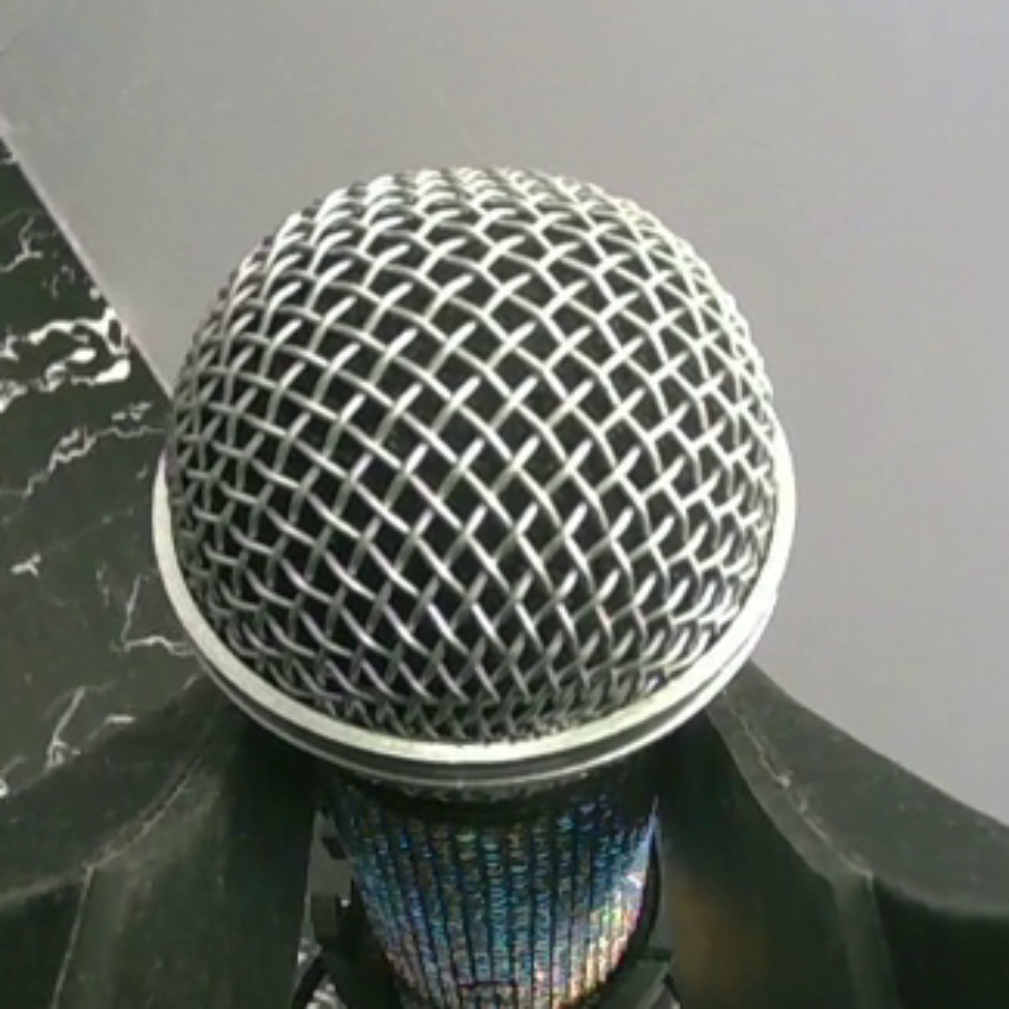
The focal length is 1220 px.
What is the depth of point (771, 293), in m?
0.505
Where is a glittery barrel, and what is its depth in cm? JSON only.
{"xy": [504, 908], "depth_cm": 12.0}
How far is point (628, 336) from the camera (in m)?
0.092
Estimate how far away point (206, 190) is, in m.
0.617
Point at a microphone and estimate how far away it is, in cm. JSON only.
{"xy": [476, 488], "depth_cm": 8.7}
